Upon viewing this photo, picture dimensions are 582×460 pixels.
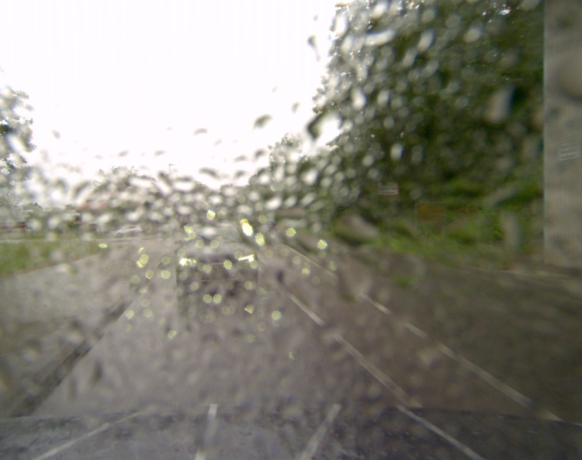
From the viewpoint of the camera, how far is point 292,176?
4135 cm

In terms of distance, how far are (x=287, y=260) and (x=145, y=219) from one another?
44.3 m

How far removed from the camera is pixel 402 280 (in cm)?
955

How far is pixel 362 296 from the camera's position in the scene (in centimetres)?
791

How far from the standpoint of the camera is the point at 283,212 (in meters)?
47.8

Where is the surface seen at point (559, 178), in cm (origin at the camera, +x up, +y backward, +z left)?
(127, -1044, -626)

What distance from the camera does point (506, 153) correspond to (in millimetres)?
24637

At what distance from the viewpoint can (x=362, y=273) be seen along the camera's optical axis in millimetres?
10718

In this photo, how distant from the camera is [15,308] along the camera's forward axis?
5737 millimetres

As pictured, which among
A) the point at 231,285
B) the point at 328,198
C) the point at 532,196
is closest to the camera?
the point at 231,285

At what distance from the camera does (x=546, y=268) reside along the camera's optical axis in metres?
10.9

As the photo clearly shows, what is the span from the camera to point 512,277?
31.2 ft

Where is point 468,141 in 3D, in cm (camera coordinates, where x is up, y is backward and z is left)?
(521, -2393, -991)

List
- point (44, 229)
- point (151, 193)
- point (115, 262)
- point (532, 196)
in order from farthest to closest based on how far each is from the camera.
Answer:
1. point (151, 193)
2. point (44, 229)
3. point (532, 196)
4. point (115, 262)

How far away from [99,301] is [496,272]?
9.18 metres

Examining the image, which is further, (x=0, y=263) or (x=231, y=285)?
(x=0, y=263)

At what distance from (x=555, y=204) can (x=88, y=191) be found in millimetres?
59044

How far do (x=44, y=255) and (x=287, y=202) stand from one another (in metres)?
28.2

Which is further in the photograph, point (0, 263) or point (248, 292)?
point (0, 263)

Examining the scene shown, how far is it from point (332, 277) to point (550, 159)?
19.8 feet

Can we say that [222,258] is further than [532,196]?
No

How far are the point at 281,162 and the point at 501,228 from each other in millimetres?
45256

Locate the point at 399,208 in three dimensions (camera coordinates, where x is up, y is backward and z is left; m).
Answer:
(1.37, -24.20, -6.20)
